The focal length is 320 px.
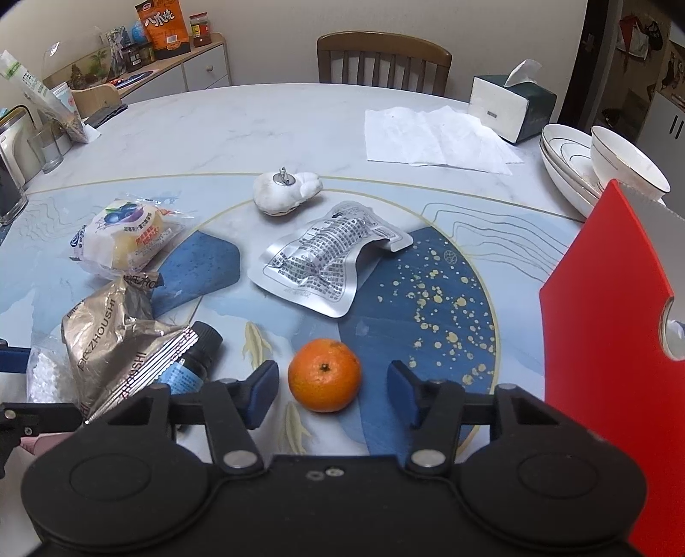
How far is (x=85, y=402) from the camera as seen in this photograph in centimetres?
13.0

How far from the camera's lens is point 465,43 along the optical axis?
2.532ft

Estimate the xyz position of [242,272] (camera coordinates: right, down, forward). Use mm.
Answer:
(-66, -15, 219)

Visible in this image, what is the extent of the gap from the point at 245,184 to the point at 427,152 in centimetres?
19.7

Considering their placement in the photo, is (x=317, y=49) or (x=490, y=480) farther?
(x=317, y=49)

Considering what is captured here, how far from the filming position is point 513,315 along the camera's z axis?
0.197m

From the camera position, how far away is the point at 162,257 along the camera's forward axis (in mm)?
230

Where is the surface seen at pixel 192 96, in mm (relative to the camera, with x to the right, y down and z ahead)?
(-270, -372, 477)

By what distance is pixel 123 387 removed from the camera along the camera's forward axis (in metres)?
0.139

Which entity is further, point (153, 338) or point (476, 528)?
point (153, 338)

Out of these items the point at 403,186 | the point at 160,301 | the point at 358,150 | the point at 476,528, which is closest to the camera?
the point at 476,528

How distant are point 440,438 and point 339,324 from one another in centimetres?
13.3

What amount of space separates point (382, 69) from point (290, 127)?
83.1 centimetres

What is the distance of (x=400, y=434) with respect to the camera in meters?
0.154

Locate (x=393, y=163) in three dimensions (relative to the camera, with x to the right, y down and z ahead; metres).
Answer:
(0.060, -0.133, 0.304)

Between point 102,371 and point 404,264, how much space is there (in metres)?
0.207

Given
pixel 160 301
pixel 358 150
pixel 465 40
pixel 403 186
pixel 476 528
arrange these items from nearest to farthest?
pixel 476 528 < pixel 160 301 < pixel 403 186 < pixel 358 150 < pixel 465 40

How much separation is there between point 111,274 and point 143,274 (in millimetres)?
38

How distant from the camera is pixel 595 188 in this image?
253mm

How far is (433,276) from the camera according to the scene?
0.217 metres

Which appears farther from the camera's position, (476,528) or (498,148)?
(498,148)

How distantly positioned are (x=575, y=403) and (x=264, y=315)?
0.629 ft

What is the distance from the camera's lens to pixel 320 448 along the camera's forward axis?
150 mm
